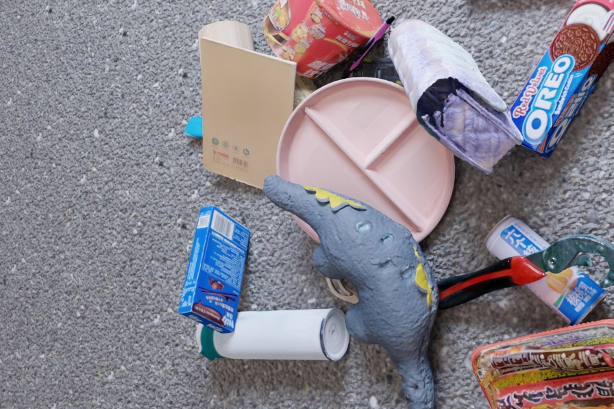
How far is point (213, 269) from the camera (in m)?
0.852
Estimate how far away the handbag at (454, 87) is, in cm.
69.3
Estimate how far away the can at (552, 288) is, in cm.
69.8
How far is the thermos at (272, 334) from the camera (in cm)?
86.3
